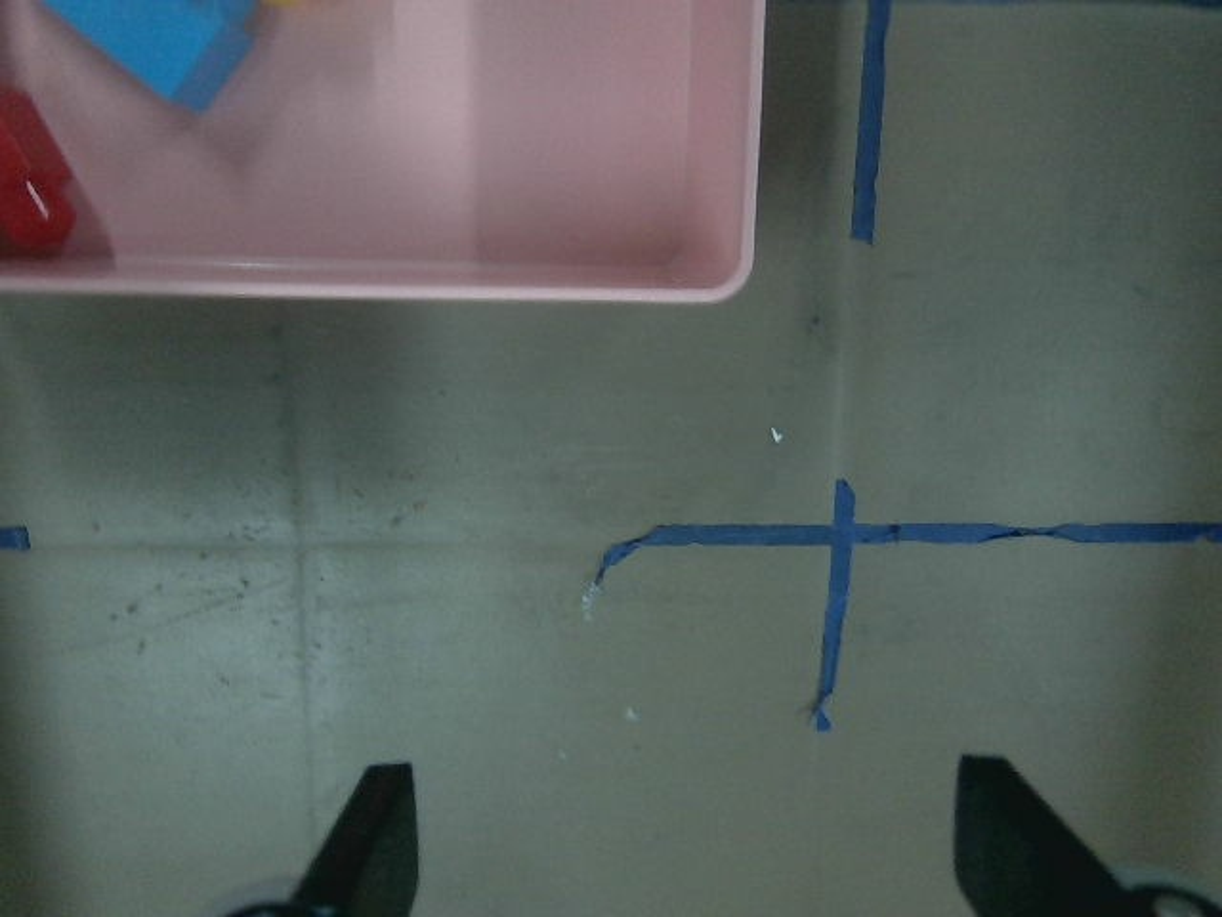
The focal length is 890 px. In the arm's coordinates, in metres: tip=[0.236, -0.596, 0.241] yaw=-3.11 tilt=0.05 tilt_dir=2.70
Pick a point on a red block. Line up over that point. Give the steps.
Red block: at (35, 211)
Spot straight below the gripper: (618, 512)
Offset right in the image ≈ -0.229 m
Offset up in the image ≈ 0.134 m
Image right, in the arm's axes = (cos(yaw), sin(yaw)) = (cos(-3.11), sin(-3.11)) = (-1.000, -0.032)
Image up, in the arm's axes = (-sin(yaw), cos(yaw)) = (0.032, -1.000)
Move = offset right * image right + offset up * image up = -0.229 * (-1.000, -0.032) + 0.134 * (0.032, -1.000) = (0.233, -0.127) m
New position = tip + move = (0.236, -0.596) + (0.233, -0.127) = (0.469, -0.723) m
Length of the move = sqrt(0.233^2 + (-0.127)^2) = 0.265 m
Lined up before moving (within 0.02 m)? 0.265 >= 0.02, so no
